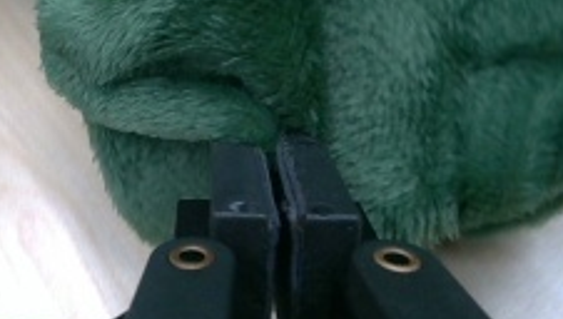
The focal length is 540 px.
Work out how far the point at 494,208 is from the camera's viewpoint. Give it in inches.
4.8in
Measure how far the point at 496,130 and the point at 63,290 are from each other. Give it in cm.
11.5cm
